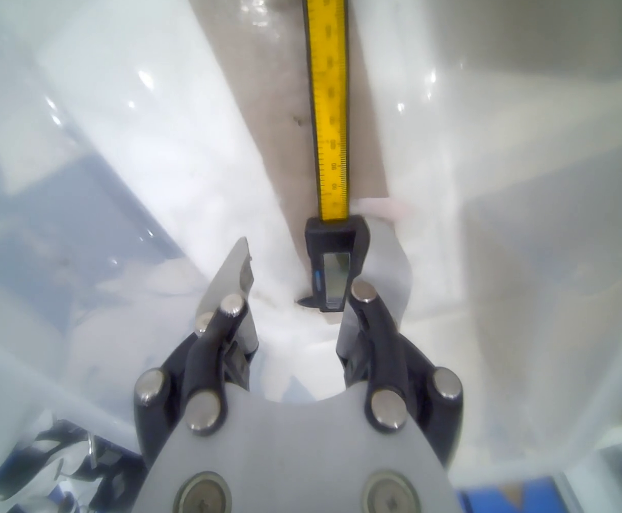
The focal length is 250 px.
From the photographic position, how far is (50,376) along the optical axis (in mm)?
88

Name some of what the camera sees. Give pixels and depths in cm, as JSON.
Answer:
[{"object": "yellow caliper", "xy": [330, 102], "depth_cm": 9.6}]

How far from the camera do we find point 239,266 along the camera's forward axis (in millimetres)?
105

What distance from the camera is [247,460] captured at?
2.05 inches

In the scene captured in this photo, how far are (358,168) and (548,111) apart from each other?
91 mm

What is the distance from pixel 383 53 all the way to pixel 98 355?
0.595 ft

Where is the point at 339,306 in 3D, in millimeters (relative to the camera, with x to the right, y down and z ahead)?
(16, 30, 151)

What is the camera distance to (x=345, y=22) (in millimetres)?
82

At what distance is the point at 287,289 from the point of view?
17.9cm

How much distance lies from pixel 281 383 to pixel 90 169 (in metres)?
0.221

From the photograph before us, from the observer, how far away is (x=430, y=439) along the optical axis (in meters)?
0.060

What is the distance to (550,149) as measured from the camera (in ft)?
0.375

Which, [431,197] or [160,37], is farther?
[431,197]

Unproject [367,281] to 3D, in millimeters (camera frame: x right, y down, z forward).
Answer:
(21, 10, 95)

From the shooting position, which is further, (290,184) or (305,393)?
(305,393)

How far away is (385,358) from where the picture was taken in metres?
0.070

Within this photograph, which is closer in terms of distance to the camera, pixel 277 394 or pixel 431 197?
pixel 431 197

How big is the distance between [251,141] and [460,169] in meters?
0.105
